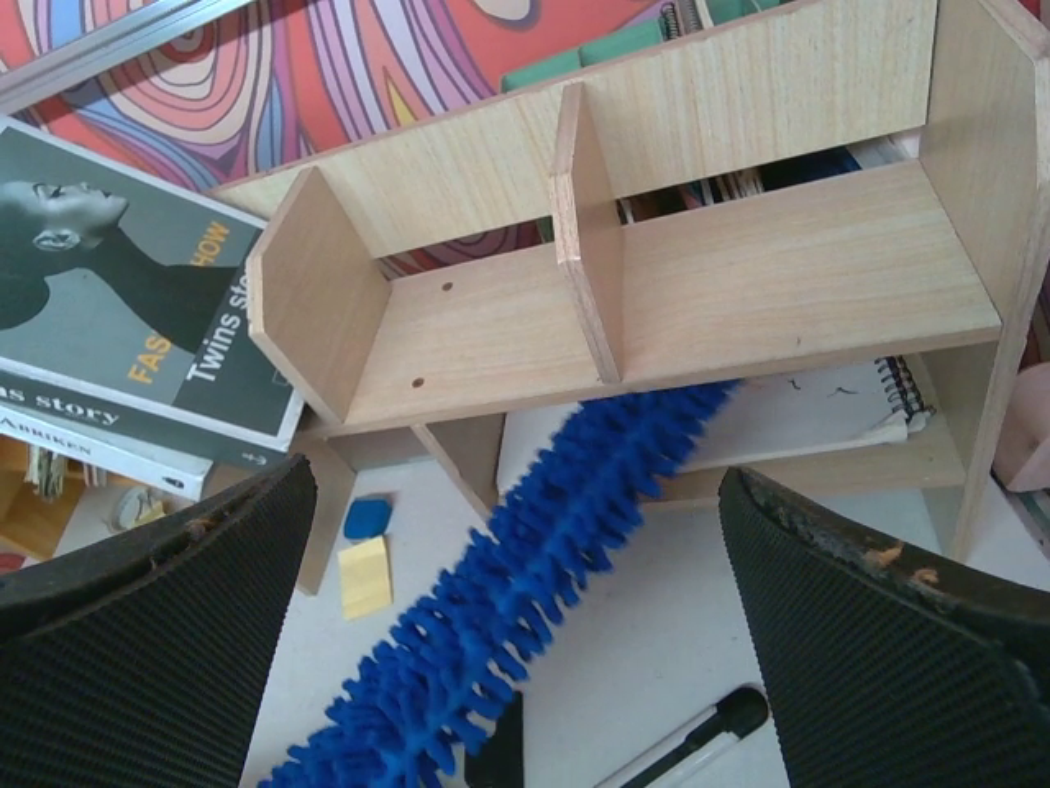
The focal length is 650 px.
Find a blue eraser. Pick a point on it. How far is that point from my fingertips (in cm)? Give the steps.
Where the fingertips would meet: pixel (516, 477), depth ≈ 14.9 cm
Blue eraser: pixel (369, 513), depth ≈ 68.8 cm
Ahead = object depth − fingertip depth = 68.8 − 14.9 = 53.9 cm
Right of the fingertips ≈ -16.1 cm
Down from the fingertips ≈ 10.1 cm
Distance = √(ahead² + right² + down²) = √(53.9² + (-16.1)² + 10.1²) = 57.2 cm
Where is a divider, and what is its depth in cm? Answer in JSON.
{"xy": [588, 233], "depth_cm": 32.6}
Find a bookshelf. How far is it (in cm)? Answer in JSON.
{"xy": [921, 255], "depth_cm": 34.2}
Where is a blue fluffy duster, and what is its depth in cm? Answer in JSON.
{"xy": [468, 639], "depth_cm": 32.7}
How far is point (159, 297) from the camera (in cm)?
39.8
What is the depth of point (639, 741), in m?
0.47
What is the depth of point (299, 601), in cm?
66.4
